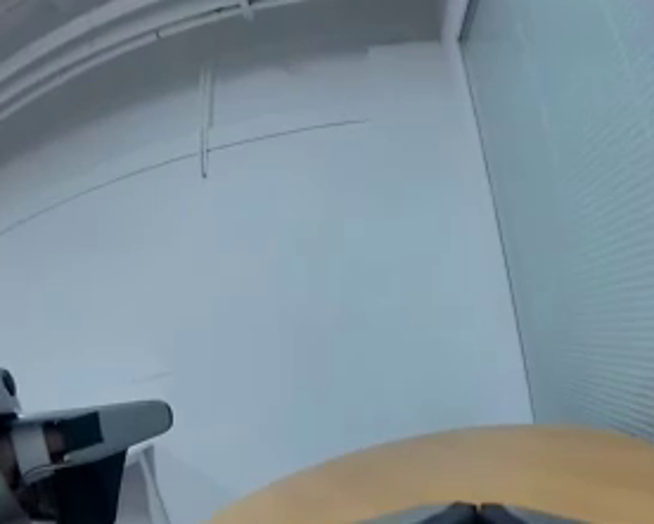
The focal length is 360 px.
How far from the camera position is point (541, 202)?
0.974 m

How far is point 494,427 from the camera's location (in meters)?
0.820

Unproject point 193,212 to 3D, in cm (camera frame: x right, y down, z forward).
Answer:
(-70.4, -26.4, 200.8)

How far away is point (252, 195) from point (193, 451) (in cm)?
130.8

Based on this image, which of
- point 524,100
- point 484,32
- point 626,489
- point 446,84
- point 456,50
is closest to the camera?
point 626,489

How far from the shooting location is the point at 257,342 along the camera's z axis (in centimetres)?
177.6

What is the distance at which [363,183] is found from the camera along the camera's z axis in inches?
72.15

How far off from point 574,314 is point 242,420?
155.8 centimetres

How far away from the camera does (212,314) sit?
6.106 ft

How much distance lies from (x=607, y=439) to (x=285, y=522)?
0.693 meters

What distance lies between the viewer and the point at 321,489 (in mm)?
737

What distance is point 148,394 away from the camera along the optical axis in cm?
186.4

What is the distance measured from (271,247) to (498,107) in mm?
1208

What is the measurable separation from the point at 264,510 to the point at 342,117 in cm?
182.6

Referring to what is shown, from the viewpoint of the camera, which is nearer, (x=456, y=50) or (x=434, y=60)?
(x=456, y=50)

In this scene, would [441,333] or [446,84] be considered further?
[446,84]

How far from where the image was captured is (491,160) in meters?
1.408

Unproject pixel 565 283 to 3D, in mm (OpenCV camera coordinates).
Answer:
(664, 42, 864)

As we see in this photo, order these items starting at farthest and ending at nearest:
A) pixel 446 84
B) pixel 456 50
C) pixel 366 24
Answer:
pixel 366 24 → pixel 446 84 → pixel 456 50

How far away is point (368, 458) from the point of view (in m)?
0.869

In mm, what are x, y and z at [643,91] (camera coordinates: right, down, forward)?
(534, -355, 469)

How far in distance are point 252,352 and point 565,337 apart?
1400mm
